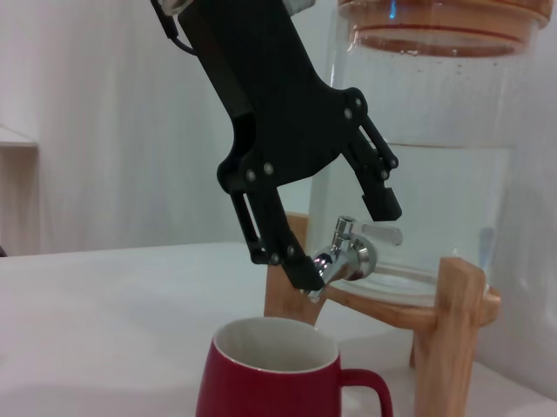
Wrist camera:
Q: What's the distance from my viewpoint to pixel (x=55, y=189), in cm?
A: about 155.1 cm
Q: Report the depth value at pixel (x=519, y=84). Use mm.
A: about 367 mm
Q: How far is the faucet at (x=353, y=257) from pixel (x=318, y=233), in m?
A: about 0.043 m
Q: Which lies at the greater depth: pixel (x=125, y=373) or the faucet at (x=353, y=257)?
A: pixel (x=125, y=373)
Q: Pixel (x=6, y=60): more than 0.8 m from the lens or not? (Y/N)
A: Y
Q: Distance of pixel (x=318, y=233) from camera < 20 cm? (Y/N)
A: N
